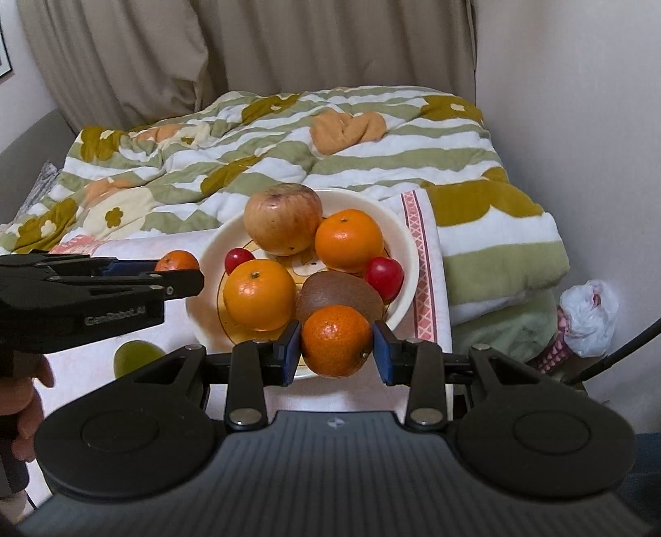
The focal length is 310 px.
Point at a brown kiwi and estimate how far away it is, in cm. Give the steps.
Position in the image: (329, 288)
Edges: (298, 297), (380, 296)
Apparent span = √((380 - 298)² + (297 - 296)²) = 82 px
Actual span ≈ 5.9 cm
Distance = focal length × actual span / apparent span = 310 × 5.9 / 82 = 22.3 cm
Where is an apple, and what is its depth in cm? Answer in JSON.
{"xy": [384, 273], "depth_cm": 23.5}
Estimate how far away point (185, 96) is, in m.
1.201
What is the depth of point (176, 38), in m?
0.934
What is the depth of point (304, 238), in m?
0.269
